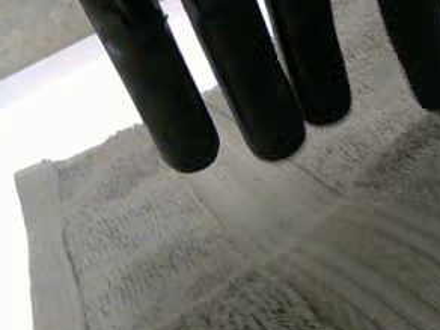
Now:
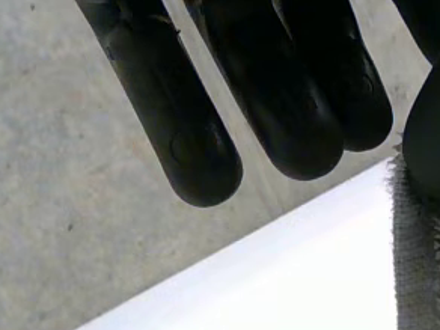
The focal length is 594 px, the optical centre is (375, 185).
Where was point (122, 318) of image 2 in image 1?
out of view
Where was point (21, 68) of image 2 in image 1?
out of view
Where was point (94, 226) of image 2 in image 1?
out of view
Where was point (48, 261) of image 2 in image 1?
out of view
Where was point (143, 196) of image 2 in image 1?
out of view
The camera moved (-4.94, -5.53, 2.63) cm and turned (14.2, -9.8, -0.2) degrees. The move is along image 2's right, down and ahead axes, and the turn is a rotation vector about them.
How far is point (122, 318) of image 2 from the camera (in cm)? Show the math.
Same point in image 1: out of view, so can't triangulate
Depth ≈ 60.7 cm
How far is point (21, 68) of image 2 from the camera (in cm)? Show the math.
Same point in image 1: out of view, so can't triangulate
Depth ≈ 59.6 cm
